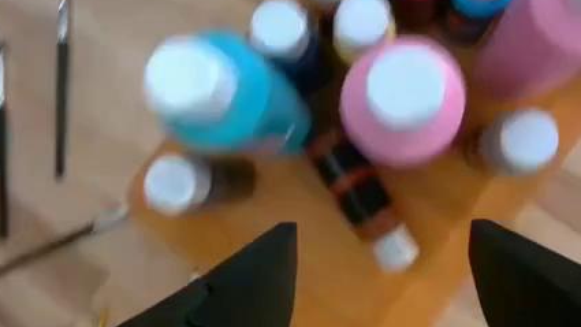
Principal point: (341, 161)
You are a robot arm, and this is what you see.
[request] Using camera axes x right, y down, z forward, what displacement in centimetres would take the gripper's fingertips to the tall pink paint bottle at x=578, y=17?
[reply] 7.7, -7.3, 5.9
